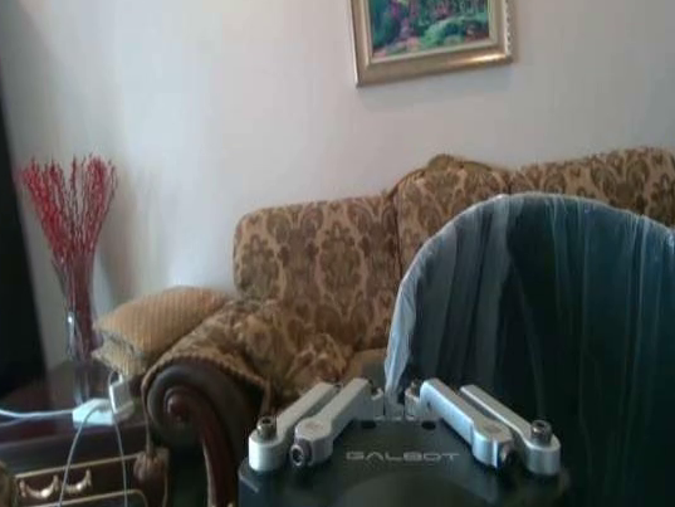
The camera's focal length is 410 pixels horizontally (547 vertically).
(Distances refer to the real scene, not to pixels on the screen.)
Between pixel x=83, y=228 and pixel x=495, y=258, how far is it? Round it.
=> 2.29 m
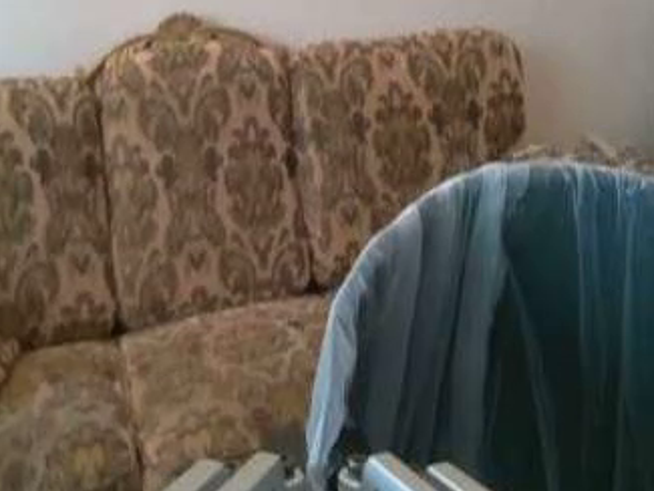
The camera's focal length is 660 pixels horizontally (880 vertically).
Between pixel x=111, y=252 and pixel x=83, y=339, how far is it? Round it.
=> 0.18 m
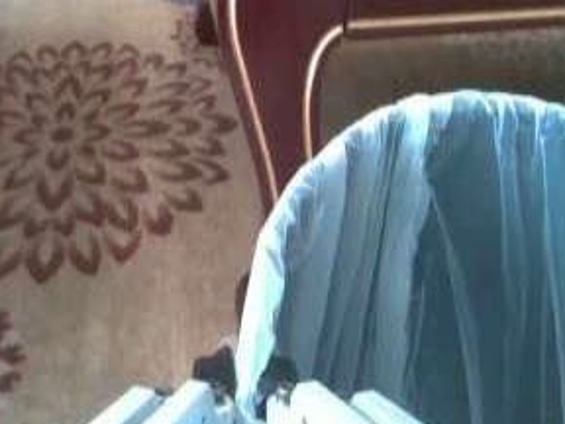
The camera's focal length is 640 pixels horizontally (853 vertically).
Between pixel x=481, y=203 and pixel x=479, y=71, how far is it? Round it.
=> 1.06 m
